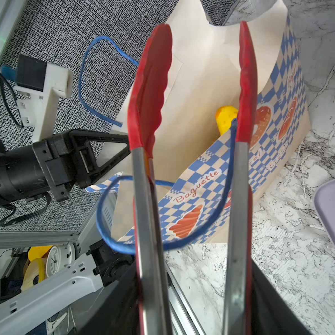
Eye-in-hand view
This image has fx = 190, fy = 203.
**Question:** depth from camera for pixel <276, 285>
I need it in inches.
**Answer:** 12.5

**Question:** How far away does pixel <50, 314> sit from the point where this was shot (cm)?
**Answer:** 40.0

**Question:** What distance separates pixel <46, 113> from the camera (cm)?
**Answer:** 23.5

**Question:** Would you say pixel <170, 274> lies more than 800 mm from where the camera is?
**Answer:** No

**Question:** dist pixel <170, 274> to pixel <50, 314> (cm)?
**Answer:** 24.0

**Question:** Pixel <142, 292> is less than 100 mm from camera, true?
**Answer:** Yes

